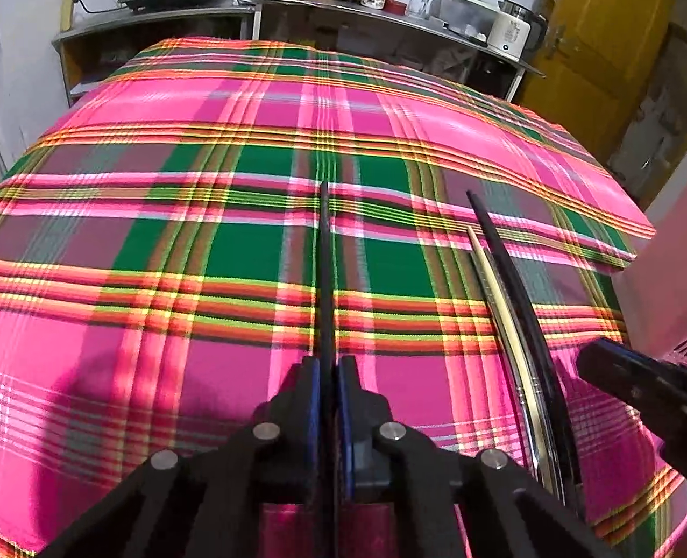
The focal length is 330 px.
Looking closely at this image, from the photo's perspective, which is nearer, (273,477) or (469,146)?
(273,477)

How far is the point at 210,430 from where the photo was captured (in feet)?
0.337

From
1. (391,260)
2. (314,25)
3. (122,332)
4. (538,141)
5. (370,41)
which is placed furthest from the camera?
(370,41)

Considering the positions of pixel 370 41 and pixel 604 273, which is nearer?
pixel 604 273

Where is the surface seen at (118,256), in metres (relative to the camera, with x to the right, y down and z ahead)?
(-0.109, -0.011, 0.134)

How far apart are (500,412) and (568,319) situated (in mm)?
91

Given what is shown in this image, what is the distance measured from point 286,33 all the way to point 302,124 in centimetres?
120.9

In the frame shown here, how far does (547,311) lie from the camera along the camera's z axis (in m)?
0.175

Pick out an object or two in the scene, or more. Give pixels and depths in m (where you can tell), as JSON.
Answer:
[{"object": "yellow door", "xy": [615, 8]}, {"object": "black chopstick", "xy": [325, 255], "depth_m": 0.161}]

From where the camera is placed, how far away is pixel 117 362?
106 mm

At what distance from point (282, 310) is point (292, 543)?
0.309ft

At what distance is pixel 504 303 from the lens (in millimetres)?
167

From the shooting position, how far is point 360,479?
0.067 m

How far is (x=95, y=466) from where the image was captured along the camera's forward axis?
0.263ft

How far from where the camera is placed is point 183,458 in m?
0.066

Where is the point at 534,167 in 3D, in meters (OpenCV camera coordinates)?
(0.203, -0.117, 0.295)

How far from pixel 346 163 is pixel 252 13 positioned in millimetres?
965

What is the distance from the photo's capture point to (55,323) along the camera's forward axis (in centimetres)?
10.5
